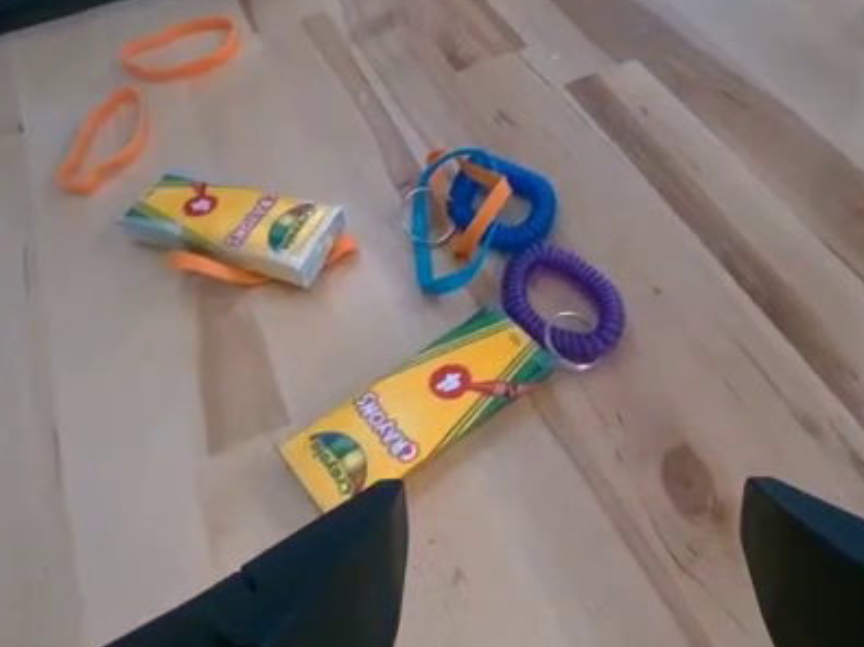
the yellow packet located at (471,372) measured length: 0.09 m
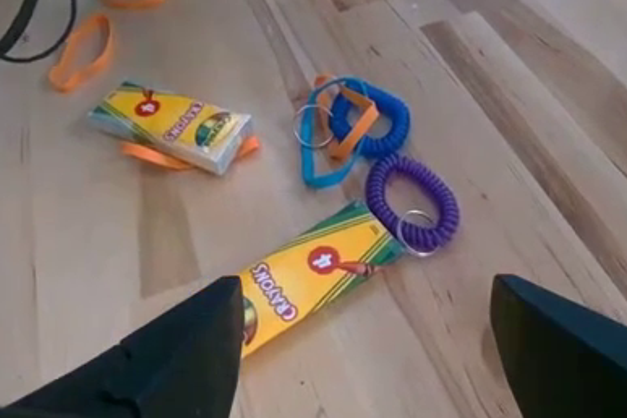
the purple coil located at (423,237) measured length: 0.06 m
